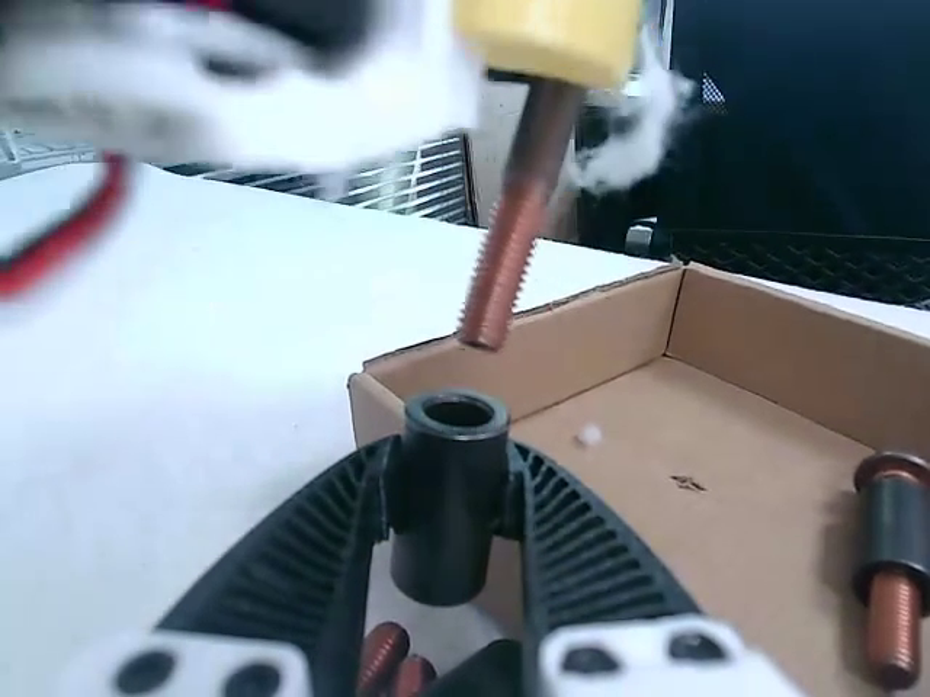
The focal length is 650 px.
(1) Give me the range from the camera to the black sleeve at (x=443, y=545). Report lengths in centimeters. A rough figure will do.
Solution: 12cm.
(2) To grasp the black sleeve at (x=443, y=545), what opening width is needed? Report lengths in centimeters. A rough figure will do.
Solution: 2cm.
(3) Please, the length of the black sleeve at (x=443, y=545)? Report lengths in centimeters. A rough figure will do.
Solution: 4cm.
